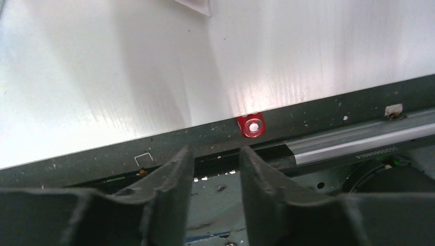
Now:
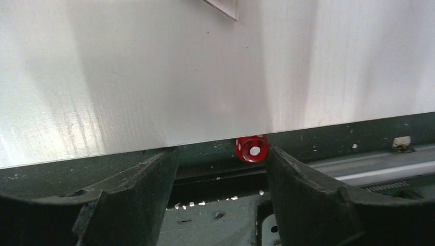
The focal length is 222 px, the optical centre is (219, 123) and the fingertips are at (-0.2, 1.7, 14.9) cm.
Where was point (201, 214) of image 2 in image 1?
[205, 188]
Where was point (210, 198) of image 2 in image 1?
[211, 173]
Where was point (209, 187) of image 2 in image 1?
[210, 165]
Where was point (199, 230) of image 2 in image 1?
[205, 202]
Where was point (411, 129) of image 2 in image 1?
[401, 96]
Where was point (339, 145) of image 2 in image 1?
[330, 118]
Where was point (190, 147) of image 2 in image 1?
[191, 130]
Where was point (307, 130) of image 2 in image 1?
[292, 107]
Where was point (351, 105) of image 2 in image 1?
[330, 80]
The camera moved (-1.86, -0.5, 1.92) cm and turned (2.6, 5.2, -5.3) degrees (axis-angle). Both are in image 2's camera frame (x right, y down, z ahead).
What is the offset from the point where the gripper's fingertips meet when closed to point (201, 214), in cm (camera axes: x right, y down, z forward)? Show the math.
Same point in image 1: (205, 188)
Lens distortion: small
Without the rotation = (205, 188) rotated by (-2.6, -5.2, 5.3) degrees = (178, 197)
Disparity in x = 178 - 201 = -23 px
Pixels from centre = 178 - 219 = -41 px
Depth = (focal length * move right - pixels from centre * move ahead) / disparity = (222 * (-1.86) - (-41) * 1.92) / (-23) = (-412.92 - (-78.72)) / (-23) = -334.2 / (-23) = 14.5 cm
Right of the camera = (x - centre x) * depth / focal length = (201 - 219) * 14.5 / 222 = -1.2 cm
Down from the camera = (y - centre y) * depth / focal length = (214 - 123) * 14.5 / 222 = 5.9 cm
Offset = (right, down, depth) - fingertips = (-1.2, 5.9, 14.5) - (-0.2, 1.7, 14.9) = (-1.0, 4.2, -0.4) cm
If I closed now, would that point be between the fingertips? no
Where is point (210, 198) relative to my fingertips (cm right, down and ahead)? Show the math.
Same point in image 1: (211, 173)
Lens distortion: small
Without the rotation = (211, 173) rotated by (-2.6, -5.2, 5.3) degrees = (185, 182)
Disparity in x = 185 - 210 = -25 px
Pixels from centre = 185 - 219 = -34 px
Depth = (focal length * move right - pixels from centre * move ahead) / disparity = (222 * (-1.86) - (-34) * 1.92) / (-25) = (-412.92 - (-65.28)) / (-25) = -347.64 / (-25) = 13.9 cm
Right of the camera = (x - centre x) * depth / focal length = (210 - 219) * 13.9 / 222 = -0.6 cm
Down from the camera = (y - centre y) * depth / focal length = (198 - 123) * 13.9 / 222 = 4.7 cm
Offset = (right, down, depth) - fingertips = (-0.6, 4.7, 13.9) - (-0.2, 1.7, 14.9) = (-0.4, 3.0, -1.0) cm
If I closed now, would that point be between the fingertips? maybe
